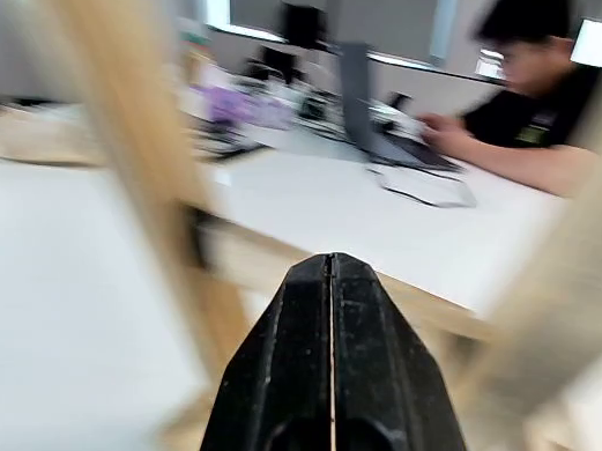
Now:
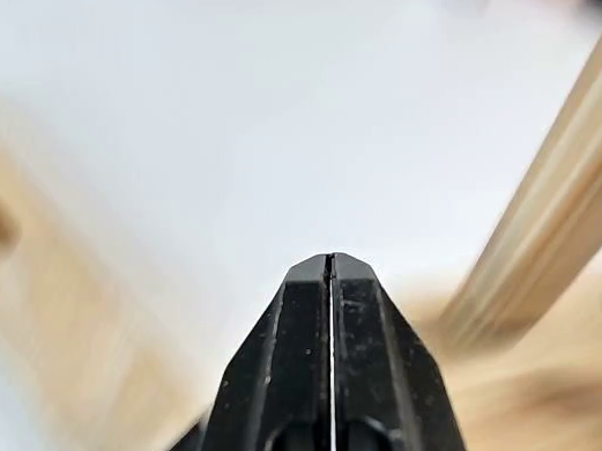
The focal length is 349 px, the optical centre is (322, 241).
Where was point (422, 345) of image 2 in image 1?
on the gripper
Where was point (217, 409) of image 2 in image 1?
on the gripper
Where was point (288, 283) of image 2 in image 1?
on the gripper
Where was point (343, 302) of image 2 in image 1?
on the gripper
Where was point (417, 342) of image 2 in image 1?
on the gripper
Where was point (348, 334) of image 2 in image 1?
on the gripper
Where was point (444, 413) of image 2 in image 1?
on the gripper
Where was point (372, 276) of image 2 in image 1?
on the gripper
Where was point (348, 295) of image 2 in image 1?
on the gripper
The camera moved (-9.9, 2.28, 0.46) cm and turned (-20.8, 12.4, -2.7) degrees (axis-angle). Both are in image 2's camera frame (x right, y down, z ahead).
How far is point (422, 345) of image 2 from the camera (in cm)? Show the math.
In image 1: it moves with the camera, so can't triangulate
Estimated depth ≈ 6.5 cm
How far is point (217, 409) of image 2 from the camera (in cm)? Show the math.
In image 1: it moves with the camera, so can't triangulate
Estimated depth ≈ 5.9 cm
